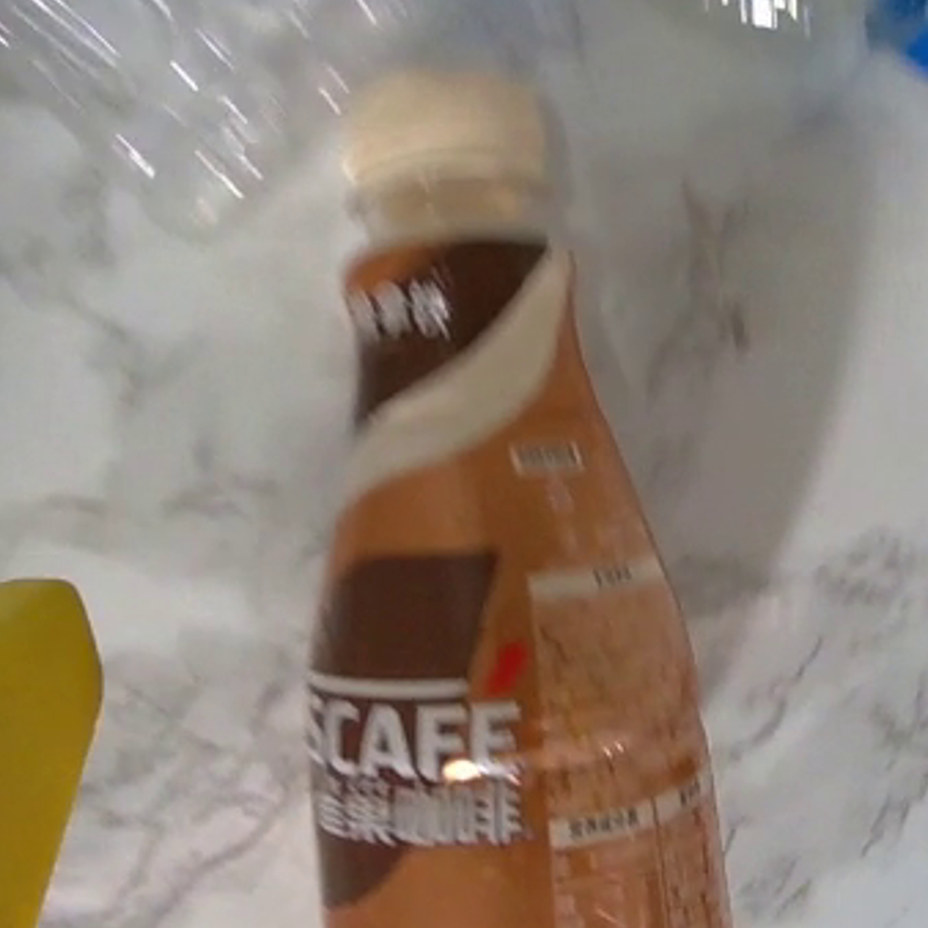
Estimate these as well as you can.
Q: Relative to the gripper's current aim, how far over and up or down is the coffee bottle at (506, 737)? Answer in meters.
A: 0.009 meters left and 0.043 meters down, then it's aligned.
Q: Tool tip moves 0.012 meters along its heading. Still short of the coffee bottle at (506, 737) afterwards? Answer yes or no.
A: Yes
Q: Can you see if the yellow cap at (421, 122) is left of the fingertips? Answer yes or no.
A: Yes
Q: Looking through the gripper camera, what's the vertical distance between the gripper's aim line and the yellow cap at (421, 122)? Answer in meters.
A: 0.016 meters up in the wrist view.
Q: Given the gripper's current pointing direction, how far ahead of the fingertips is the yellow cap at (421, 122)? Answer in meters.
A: Approximately 0.089 meters.
